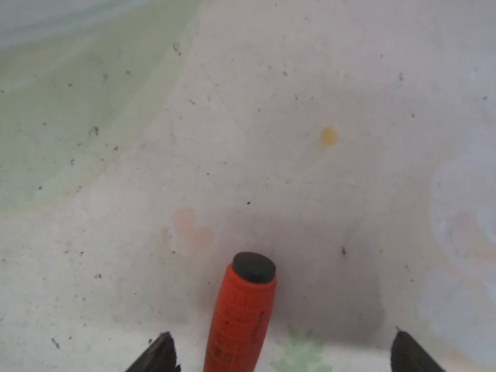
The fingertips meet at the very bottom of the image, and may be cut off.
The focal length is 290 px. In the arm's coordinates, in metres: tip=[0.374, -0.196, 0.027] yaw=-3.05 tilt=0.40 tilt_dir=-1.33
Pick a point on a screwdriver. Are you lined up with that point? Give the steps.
Screwdriver: at (241, 326)
Where the gripper would land: (287, 330)
Gap right in the image ≈ -0.013 m
Gap up in the image ≈ 0.010 m
Image right, in the arm's axes = (cos(yaw), sin(yaw)) = (cos(-3.05), sin(-3.05)) = (-0.996, -0.091)
Image up, in the arm's axes = (-sin(yaw), cos(yaw)) = (0.091, -0.996)
Move = gap right × image right + gap up × image up = -0.013 × (-0.996, -0.091) + 0.010 × (0.091, -0.996) = (0.014, -0.009) m
Goal = tip + move = (0.374, -0.196) + (0.014, -0.009) = (0.388, -0.205) m
Length of the move = √(0.014² + (-0.009)²) = 0.017 m
Lined up (within 0.02 m)? 0.017 < 0.02, so yes
